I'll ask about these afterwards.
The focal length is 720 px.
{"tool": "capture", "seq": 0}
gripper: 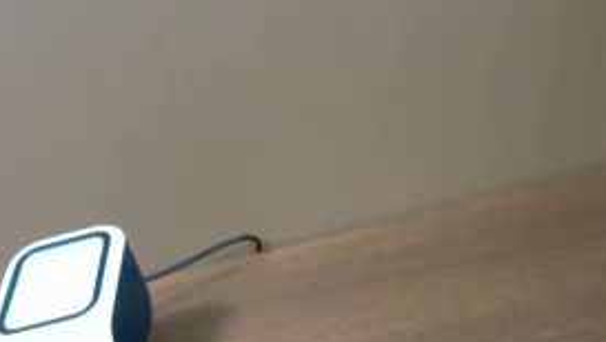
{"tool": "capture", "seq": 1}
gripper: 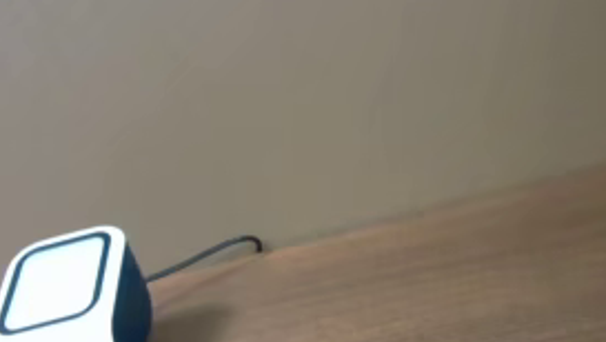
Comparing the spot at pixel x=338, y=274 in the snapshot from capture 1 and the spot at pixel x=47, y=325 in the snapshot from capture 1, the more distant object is the spot at pixel x=338, y=274 in the snapshot from capture 1.
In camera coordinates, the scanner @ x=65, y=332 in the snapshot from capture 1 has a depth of 0.476 meters.
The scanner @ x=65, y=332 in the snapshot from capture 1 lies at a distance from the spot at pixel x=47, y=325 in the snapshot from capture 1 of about 0.016 meters.
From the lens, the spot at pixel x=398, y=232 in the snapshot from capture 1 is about 0.606 meters away.
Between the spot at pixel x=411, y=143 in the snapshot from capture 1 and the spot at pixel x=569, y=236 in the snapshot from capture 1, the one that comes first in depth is the spot at pixel x=569, y=236 in the snapshot from capture 1.
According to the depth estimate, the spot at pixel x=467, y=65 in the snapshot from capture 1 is 0.580 meters from the camera.
